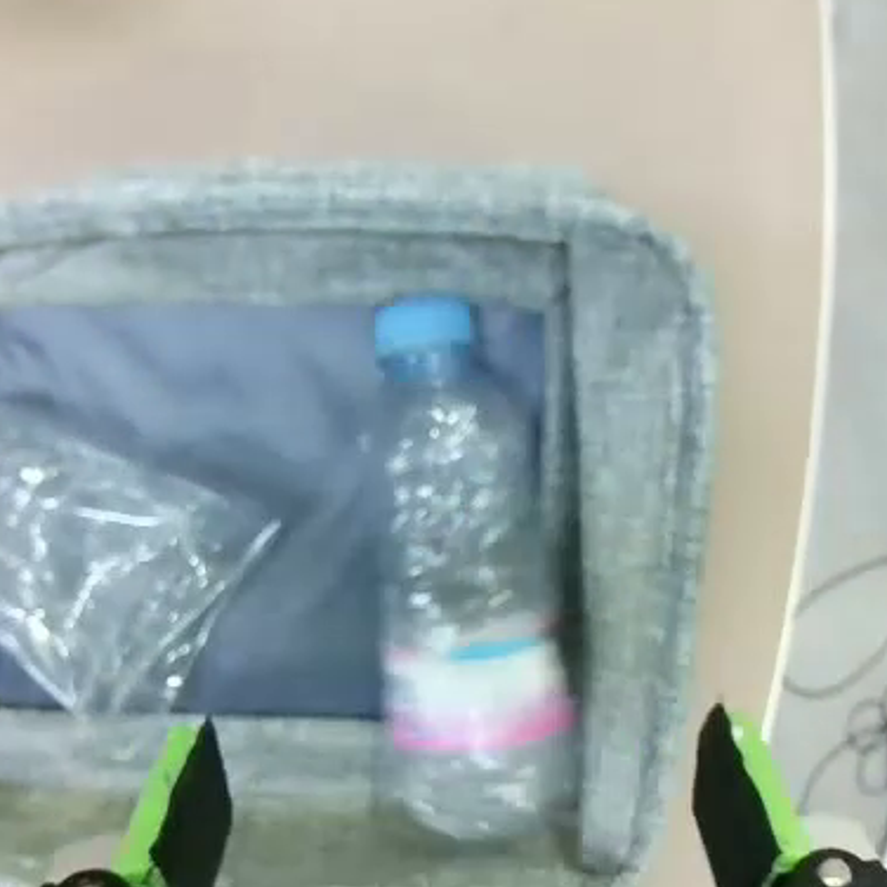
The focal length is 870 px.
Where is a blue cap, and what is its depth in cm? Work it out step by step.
Pixel: (411, 324)
Opposite edges: (375, 329), (473, 316)
Size in pixels = √((473 - 375)² + (329 - 316)²) = 99 px
Physical size ≈ 3.3 cm
Depth = focal length × physical size / size in pixels = 870 × 3.3 / 99 = 29.0 cm
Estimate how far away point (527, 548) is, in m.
0.31
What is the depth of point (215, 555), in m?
0.31
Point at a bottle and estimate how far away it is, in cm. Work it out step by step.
Pixel: (475, 685)
Opposite edges: (469, 304), (480, 837)
Size in pixels = √((480 - 469)² + (837 - 304)²) = 533 px
Physical size ≈ 19.1 cm
Depth = focal length × physical size / size in pixels = 870 × 19.1 / 533 = 31.2 cm
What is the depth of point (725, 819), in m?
0.12
